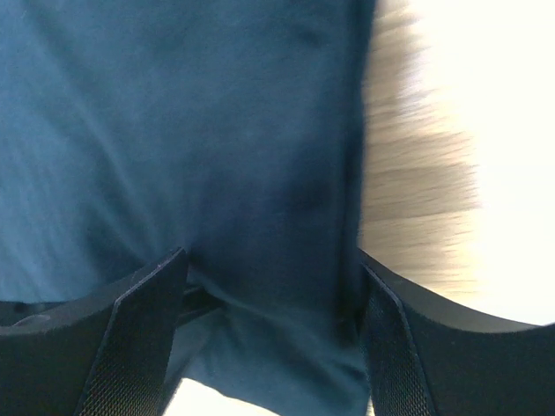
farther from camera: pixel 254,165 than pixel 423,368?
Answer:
Yes
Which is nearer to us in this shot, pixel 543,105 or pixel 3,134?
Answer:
Pixel 543,105
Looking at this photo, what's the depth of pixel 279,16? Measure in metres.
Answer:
0.124 m
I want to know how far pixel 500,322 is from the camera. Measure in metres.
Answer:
0.069 m
